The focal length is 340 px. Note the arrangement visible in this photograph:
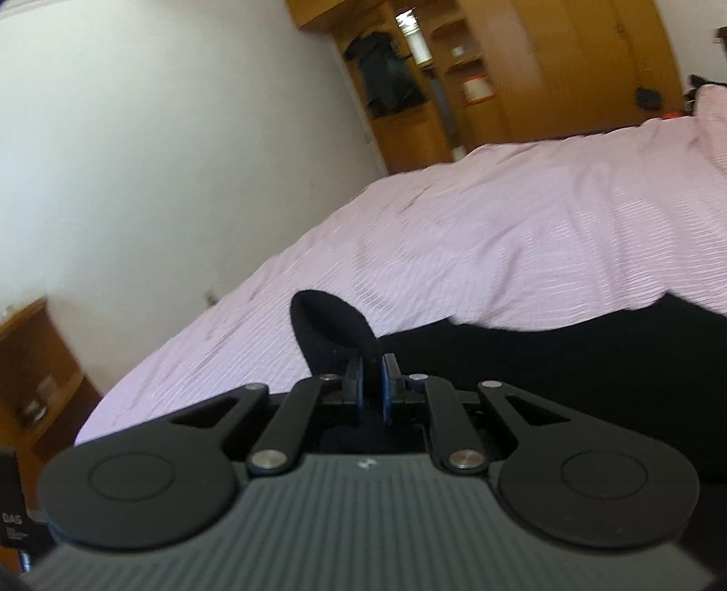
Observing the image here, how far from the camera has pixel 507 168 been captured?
0.941 m

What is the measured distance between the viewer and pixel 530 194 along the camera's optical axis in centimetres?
66.3

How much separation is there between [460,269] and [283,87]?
2.447 meters

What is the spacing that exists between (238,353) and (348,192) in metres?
2.449

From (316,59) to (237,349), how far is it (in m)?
3.003

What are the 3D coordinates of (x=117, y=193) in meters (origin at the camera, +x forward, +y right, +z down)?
(1.257, -1.256, -0.438)

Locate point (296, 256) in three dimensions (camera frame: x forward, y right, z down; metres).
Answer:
(0.869, -0.201, -0.068)

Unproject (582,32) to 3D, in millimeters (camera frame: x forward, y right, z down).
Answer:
(1506, 1490, -1774)

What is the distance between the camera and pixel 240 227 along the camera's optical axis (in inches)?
75.02

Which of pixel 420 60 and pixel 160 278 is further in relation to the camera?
pixel 420 60

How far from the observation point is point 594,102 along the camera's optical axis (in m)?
1.741

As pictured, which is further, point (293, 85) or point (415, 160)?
point (415, 160)

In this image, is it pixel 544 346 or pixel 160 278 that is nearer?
pixel 544 346

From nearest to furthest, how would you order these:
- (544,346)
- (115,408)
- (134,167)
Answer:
(544,346)
(115,408)
(134,167)

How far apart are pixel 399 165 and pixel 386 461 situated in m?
3.317

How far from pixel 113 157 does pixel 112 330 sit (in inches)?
33.80

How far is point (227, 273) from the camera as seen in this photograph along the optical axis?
1813 millimetres

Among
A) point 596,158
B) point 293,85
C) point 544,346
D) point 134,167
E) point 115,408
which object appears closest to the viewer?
point 544,346

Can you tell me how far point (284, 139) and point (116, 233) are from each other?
1.398 meters

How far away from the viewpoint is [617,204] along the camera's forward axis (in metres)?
0.467

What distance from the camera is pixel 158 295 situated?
144.8 centimetres

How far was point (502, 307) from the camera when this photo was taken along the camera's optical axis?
0.375 meters

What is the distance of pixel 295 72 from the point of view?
2339 millimetres
